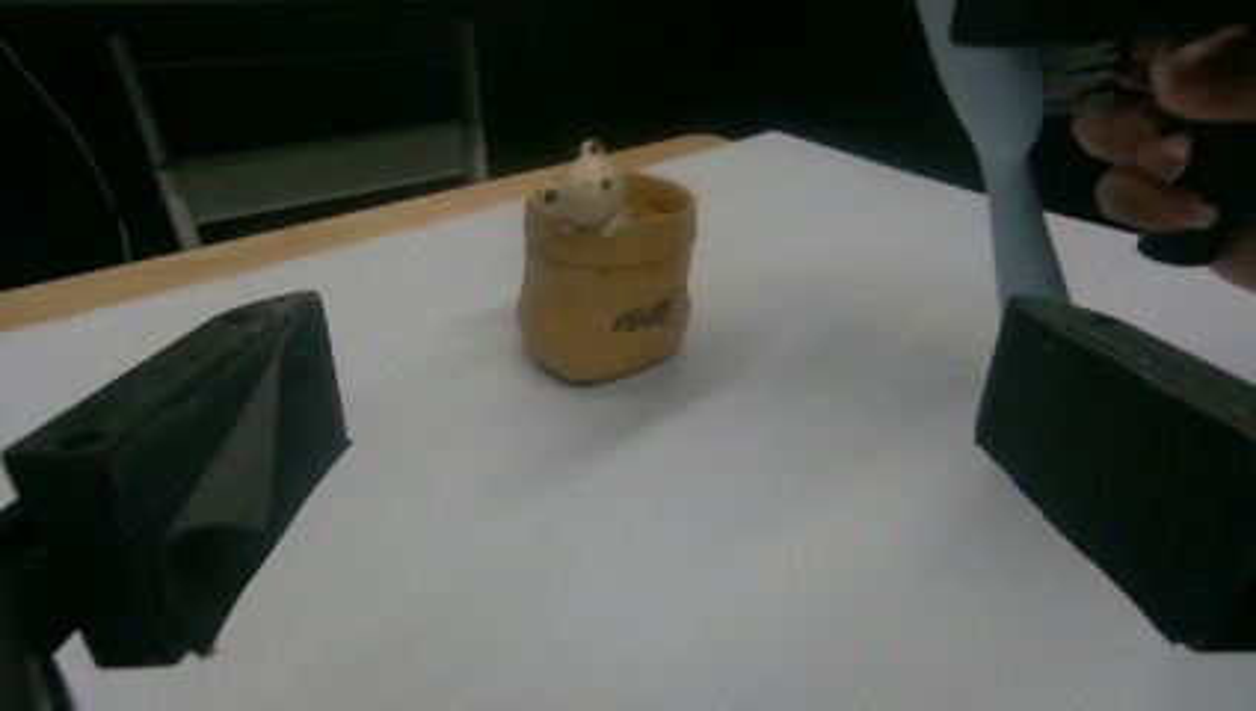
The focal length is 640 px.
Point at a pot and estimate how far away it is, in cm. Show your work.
Position in the image: (608, 279)
Edge pixels: (527, 257), (689, 271)
Apparent size = √((689 − 527)² + (271 − 257)²) = 163 px
Actual size ≈ 7.3 cm
Distance = focal length × actual size ÷ apparent size = 640 × 7.3 ÷ 163 = 28.7 cm
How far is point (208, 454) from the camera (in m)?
0.06
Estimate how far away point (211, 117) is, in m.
1.42
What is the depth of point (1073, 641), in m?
0.20
